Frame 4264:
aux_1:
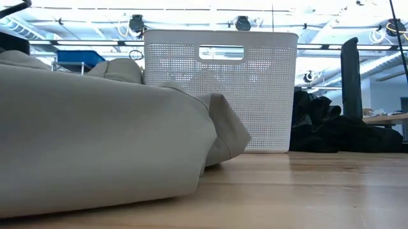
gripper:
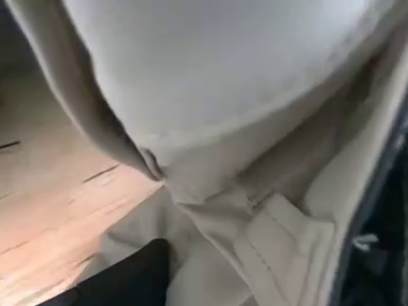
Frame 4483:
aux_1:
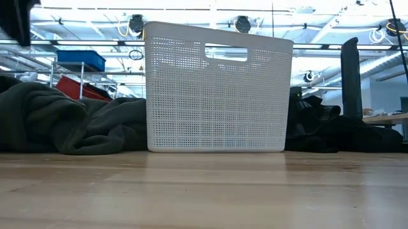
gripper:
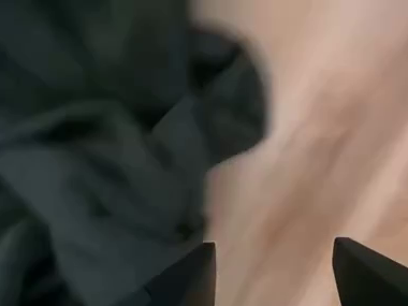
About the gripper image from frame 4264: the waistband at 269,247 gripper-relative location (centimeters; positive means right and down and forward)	(-0.3, -1.4, -2.0)
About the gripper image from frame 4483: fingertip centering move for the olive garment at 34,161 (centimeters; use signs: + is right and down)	(-11.5, -1.2)
